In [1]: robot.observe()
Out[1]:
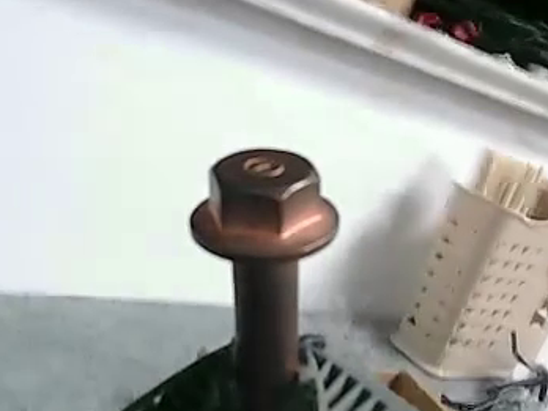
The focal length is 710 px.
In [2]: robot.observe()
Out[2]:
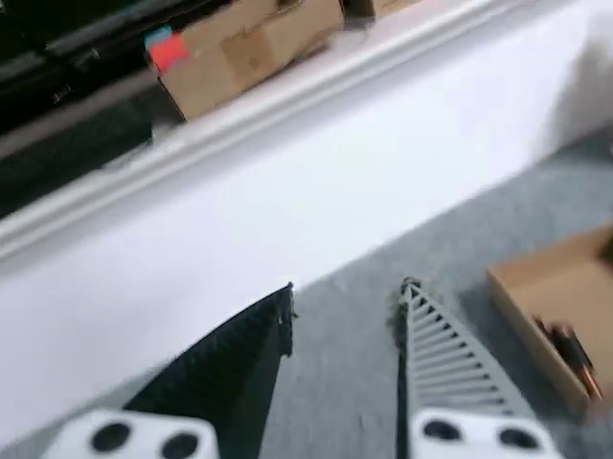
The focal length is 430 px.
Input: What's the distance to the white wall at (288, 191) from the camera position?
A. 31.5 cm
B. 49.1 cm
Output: B
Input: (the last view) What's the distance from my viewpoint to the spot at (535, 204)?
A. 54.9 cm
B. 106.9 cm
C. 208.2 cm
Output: A
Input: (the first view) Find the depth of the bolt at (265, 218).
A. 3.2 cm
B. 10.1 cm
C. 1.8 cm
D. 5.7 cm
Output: B
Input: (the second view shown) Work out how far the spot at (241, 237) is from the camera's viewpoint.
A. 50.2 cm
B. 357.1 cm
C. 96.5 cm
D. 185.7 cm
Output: A
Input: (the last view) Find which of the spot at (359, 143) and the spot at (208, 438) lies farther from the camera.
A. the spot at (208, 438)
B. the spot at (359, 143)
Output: B
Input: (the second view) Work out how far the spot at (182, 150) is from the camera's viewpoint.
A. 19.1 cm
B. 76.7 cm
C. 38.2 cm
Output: C
